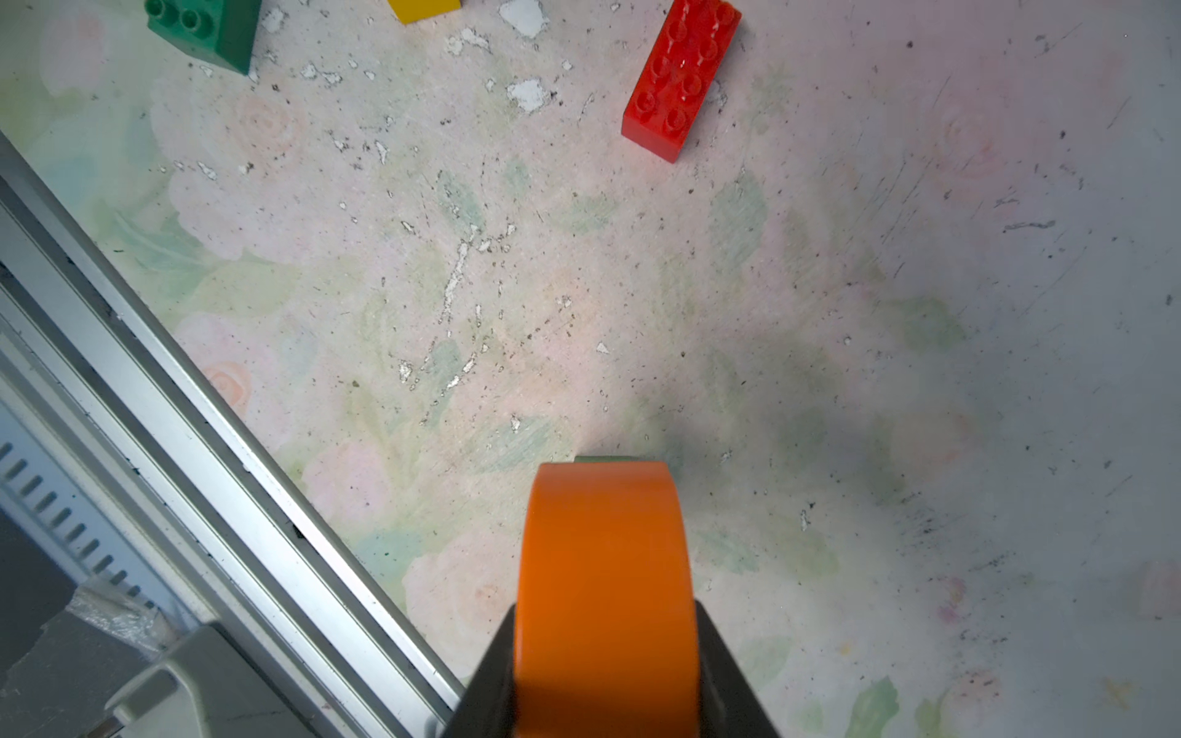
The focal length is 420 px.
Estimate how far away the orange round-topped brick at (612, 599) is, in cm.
7.5
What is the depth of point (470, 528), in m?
0.240
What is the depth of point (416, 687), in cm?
25.0
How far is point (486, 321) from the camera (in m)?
0.229
